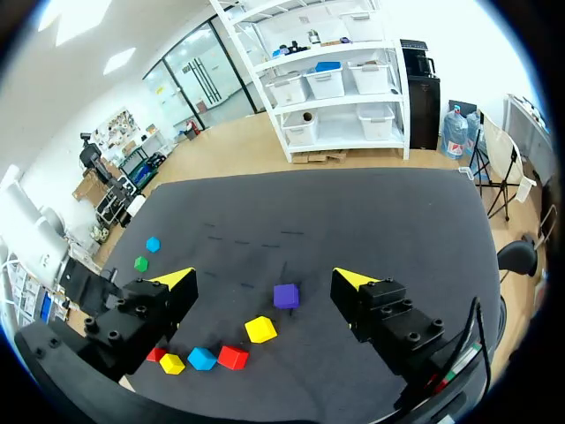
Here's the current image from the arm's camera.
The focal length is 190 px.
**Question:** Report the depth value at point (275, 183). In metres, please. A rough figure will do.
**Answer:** roughly 0.5 metres

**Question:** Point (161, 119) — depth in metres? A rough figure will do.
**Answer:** roughly 3.7 metres

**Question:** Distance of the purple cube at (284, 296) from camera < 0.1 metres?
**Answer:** no

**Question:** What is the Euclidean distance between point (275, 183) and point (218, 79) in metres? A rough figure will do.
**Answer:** roughly 3.6 metres

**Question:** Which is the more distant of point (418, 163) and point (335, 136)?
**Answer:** point (335, 136)

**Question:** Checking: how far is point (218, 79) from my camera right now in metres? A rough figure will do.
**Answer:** roughly 3.0 metres

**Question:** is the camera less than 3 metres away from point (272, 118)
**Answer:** yes

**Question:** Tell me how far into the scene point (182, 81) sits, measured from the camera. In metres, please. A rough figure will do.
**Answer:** roughly 3.0 metres

